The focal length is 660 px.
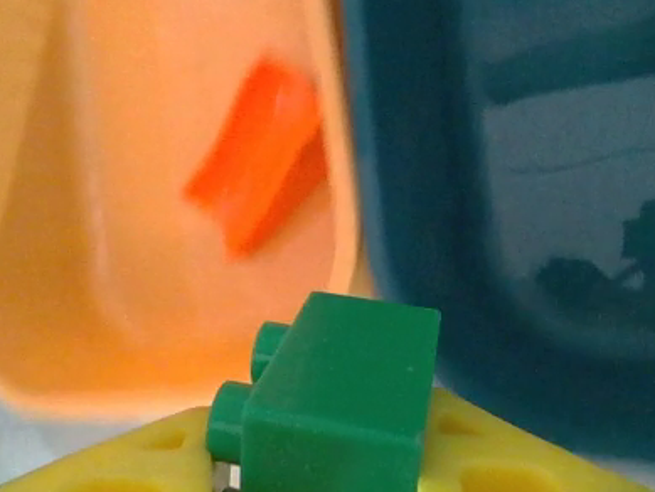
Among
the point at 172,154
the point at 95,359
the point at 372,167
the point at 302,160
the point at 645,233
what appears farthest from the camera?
the point at 172,154

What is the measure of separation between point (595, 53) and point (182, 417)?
0.553ft

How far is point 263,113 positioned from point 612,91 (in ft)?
0.349

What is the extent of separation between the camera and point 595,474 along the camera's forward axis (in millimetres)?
72

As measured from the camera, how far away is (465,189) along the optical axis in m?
0.198

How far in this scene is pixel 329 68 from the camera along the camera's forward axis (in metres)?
0.161

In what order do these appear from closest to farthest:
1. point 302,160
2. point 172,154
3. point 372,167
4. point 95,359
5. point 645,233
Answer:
point 372,167
point 645,233
point 302,160
point 95,359
point 172,154

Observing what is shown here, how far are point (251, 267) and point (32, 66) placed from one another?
5.00 inches

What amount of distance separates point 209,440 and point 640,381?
0.140m

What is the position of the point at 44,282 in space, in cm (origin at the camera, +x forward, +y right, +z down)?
(25.6, -11.1, 1.4)

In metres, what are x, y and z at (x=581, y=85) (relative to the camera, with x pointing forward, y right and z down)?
(0.198, 0.076, -0.048)

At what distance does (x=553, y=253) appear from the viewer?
0.203 m

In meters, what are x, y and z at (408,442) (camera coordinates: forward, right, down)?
(0.062, 0.007, 0.018)

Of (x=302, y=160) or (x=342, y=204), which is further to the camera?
(x=302, y=160)

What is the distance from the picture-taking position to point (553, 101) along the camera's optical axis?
0.202 metres

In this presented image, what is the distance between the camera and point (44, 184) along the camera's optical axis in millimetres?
263

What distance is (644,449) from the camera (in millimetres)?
142

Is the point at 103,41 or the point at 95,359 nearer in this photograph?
the point at 95,359

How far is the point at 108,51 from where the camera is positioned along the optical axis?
0.276 m

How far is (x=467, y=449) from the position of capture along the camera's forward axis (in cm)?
7.7

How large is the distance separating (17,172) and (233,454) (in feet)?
0.713

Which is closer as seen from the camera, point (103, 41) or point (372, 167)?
point (372, 167)
